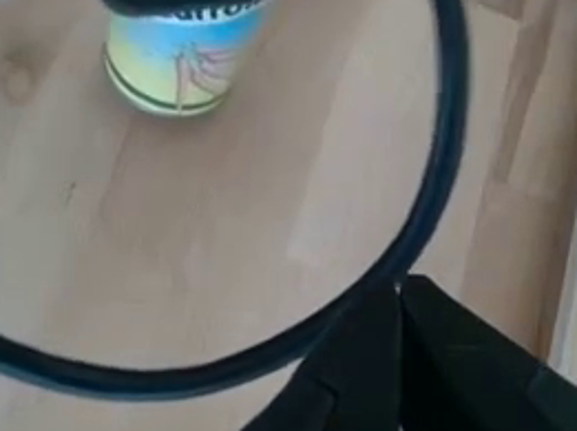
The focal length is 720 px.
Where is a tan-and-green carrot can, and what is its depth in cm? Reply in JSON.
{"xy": [173, 56], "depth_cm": 31.4}
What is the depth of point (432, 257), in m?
0.379
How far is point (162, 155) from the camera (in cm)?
36.1
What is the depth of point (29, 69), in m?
0.359
